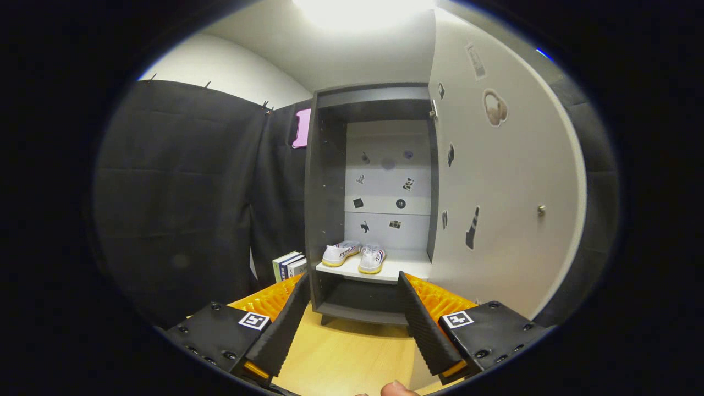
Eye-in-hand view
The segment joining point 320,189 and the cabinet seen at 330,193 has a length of 7.8 centimeters.
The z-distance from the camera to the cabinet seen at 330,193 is 60.1 centimeters.
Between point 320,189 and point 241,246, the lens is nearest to point 320,189.
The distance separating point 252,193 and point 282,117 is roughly 56.6 centimeters.
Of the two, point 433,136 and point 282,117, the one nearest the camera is point 433,136.
